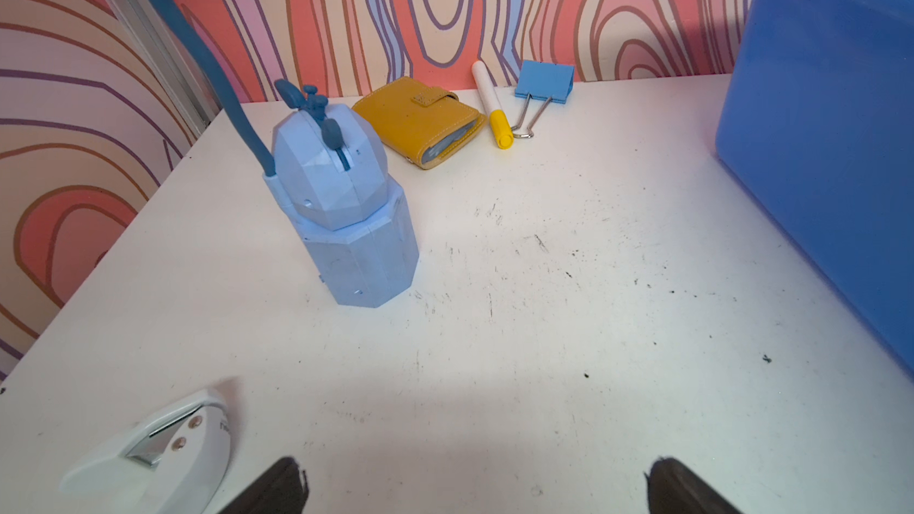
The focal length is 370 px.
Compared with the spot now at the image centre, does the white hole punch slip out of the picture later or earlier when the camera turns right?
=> earlier
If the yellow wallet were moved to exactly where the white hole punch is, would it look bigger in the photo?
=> yes
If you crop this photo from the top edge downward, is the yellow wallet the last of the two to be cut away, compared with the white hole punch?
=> no
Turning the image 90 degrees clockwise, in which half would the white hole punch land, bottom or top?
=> top
